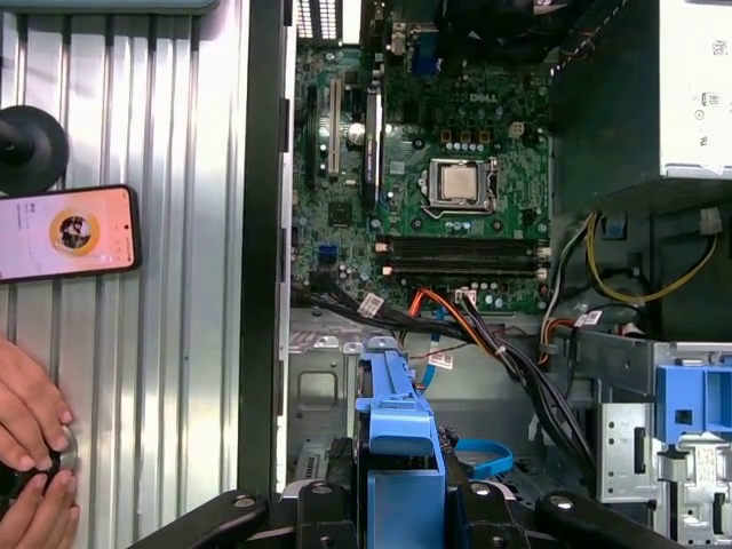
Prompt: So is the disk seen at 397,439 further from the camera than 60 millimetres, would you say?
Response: yes

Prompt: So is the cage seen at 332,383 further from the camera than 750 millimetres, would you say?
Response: no

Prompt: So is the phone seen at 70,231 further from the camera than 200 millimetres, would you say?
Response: yes

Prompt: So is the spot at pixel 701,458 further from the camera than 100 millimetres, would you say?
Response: yes

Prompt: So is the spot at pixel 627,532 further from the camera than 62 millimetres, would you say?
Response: yes

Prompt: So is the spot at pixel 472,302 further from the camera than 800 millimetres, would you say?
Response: no

